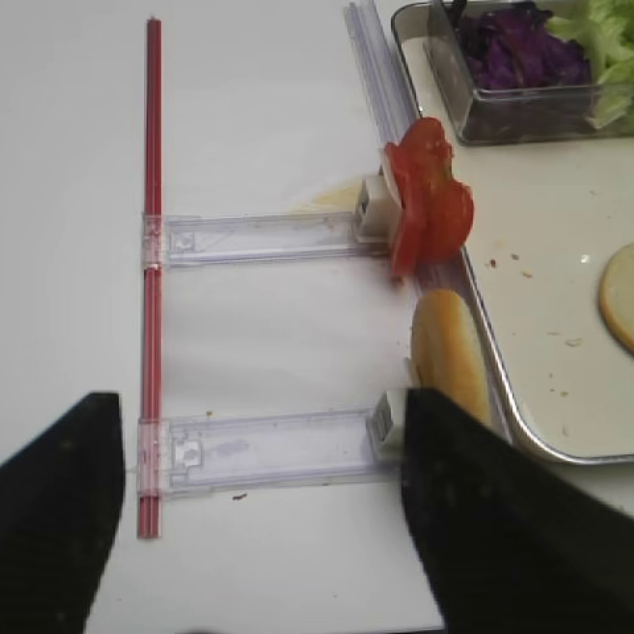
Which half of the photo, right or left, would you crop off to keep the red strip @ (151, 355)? Right
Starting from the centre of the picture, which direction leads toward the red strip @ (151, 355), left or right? Left
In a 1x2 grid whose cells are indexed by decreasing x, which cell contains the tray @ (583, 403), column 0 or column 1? Column 0
